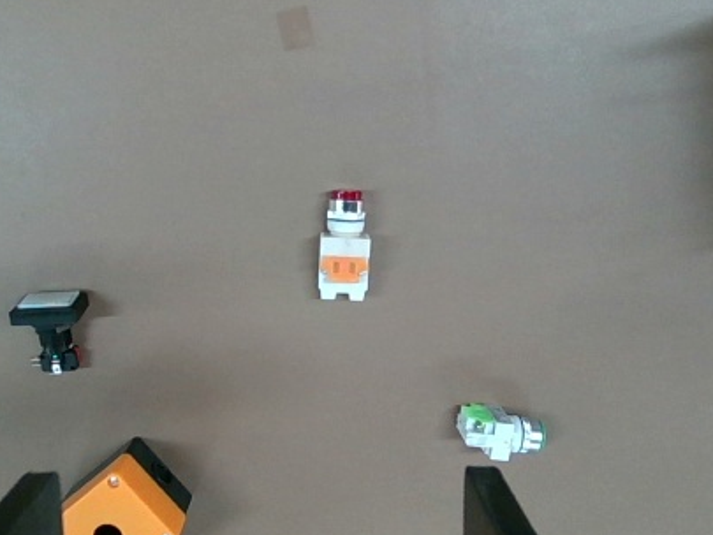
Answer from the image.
[request] need the TCP aimed at the orange box seen at <125, 514>, camera frame up or down? Answer in a sentence.
[reply] Go down.
[request] Tell me the along-axis distance from the gripper's tips to the orange box seen at <125, 514>. Give it in centimetres. Tell me briefly.
[reply] Still 31.7 cm.
[request] How far across, left or right, is the orange box seen at <125, 514> from the jaws, in centimetres? Tell me briefly.
[reply] 12.5 cm to the left, roughly.
